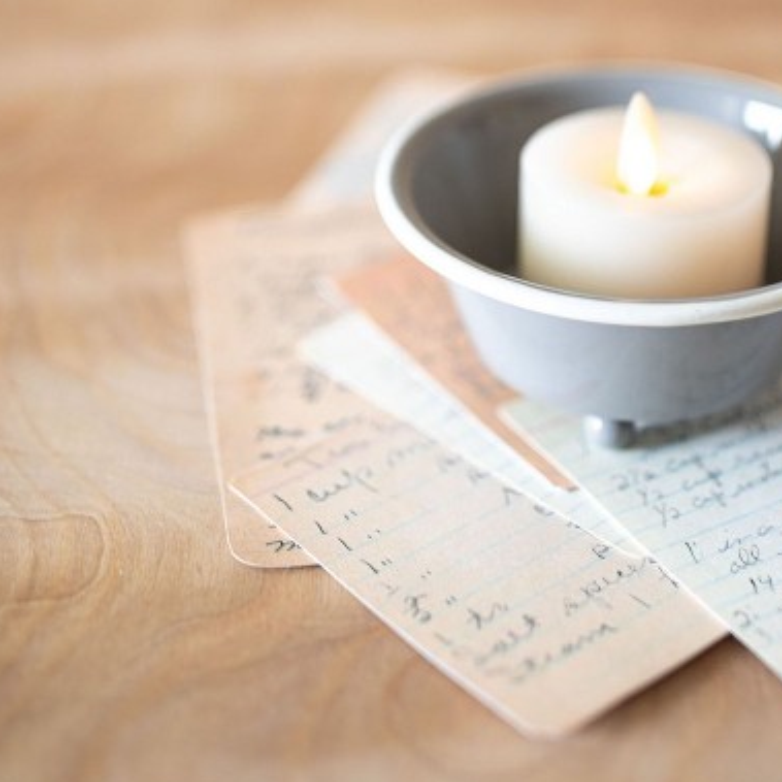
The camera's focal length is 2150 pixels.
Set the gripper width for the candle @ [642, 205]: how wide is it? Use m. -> 0.040 m
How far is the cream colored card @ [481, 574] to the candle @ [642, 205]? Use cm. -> 6.5 cm
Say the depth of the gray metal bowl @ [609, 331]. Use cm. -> 33.0 cm
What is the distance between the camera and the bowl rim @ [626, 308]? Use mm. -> 323 mm
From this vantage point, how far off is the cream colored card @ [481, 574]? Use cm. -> 33.4 cm
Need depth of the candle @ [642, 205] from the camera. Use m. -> 0.348 m
